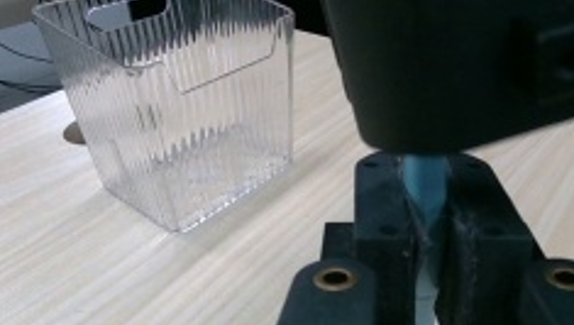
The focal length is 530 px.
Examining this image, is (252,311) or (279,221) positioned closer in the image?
(252,311)

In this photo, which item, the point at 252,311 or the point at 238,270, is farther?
the point at 238,270

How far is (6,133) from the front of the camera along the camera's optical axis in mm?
428

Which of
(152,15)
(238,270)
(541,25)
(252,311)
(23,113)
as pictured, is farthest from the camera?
(23,113)

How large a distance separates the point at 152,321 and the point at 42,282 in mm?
68

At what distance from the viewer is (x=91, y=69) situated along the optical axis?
10.92 inches

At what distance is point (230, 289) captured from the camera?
0.28 meters

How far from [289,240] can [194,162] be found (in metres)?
0.07

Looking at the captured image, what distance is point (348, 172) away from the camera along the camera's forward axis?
35.6cm

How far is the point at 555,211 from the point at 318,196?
0.15m

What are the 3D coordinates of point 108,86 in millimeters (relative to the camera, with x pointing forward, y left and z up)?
(275, 85, 37)

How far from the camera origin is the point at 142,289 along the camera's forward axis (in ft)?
0.94

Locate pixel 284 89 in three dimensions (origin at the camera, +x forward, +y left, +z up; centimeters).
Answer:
(32.5, 0.0, 4.4)

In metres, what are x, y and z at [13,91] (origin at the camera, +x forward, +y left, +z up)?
(1.911, 0.885, 0.234)

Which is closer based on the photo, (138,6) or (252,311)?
(252,311)

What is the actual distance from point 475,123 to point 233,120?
0.26 meters

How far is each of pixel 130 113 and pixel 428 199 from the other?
0.22 meters

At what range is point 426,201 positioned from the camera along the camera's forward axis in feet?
0.27

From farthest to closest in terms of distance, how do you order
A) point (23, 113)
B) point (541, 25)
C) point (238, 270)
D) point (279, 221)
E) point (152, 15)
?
point (23, 113) > point (152, 15) > point (279, 221) > point (238, 270) > point (541, 25)

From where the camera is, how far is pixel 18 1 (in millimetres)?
1532

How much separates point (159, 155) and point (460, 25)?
0.25m

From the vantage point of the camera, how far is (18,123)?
44.1cm

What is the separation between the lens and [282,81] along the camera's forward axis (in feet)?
1.05
